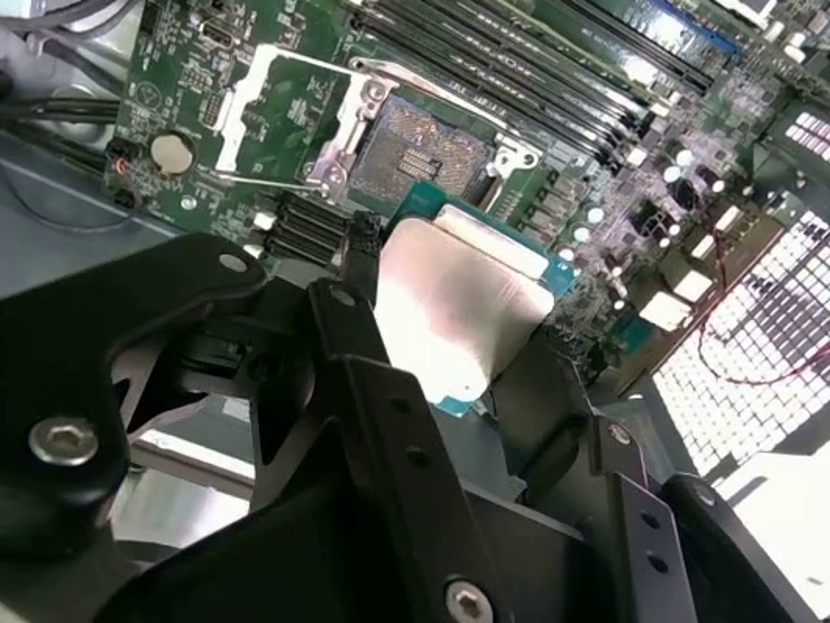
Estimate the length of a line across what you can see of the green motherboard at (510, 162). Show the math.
Physical size ≈ 32.1 cm
Edges: (113, 162), (751, 162)
Size in the image = 751 − 113 = 638 px
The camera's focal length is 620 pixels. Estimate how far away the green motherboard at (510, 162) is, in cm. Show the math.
Distance from the camera = focal length × physical size / size in the image = 620 × 32.1 / 638 = 31.2 cm
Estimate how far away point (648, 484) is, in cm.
11.5
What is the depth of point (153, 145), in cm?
30.4
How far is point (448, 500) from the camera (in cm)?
7.3
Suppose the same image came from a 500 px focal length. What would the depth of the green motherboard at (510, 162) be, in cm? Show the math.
Distance from the camera = focal length × physical size / size in the image = 500 × 32.1 / 638 = 25.2 cm
